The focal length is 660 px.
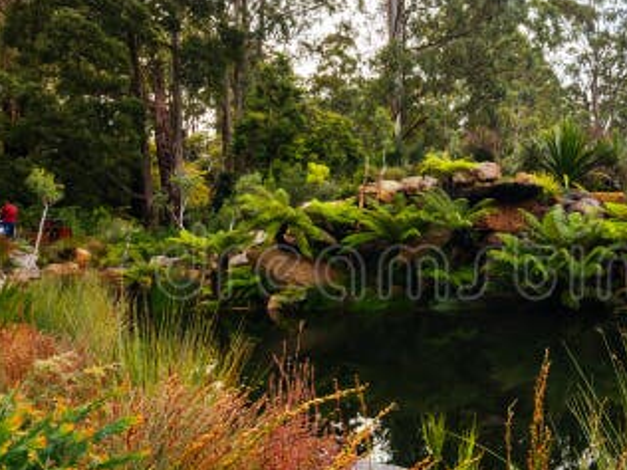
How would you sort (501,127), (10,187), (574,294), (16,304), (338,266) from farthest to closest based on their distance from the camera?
(501,127)
(10,187)
(338,266)
(574,294)
(16,304)

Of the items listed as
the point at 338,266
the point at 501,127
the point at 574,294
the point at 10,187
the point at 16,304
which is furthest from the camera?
the point at 501,127

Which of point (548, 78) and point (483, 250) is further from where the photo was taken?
point (548, 78)

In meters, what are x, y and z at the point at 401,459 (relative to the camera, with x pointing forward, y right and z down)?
(3.08, 0.44, 1.07)

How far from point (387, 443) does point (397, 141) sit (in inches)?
457

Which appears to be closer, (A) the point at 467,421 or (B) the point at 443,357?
(A) the point at 467,421

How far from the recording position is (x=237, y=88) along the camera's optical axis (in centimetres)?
1684

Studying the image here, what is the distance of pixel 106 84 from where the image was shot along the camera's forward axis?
47.0ft

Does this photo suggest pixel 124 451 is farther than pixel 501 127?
No

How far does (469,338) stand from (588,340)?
1167mm

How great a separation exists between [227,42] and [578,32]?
12904 mm

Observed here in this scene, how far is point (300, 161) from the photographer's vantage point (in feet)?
45.3

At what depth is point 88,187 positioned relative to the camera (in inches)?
563

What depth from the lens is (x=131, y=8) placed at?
14023 mm

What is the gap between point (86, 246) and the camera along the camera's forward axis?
12.3 m

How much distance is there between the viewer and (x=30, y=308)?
16.8 ft

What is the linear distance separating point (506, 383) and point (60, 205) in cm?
1189

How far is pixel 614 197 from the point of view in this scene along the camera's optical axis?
924cm

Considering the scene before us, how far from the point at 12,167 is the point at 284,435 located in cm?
1291

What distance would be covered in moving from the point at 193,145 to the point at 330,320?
14796 mm

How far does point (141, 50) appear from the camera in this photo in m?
15.3

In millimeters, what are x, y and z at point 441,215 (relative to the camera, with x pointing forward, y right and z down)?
(8685, 1778, -267)

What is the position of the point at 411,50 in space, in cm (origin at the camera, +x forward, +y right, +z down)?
(1595, 252, -451)
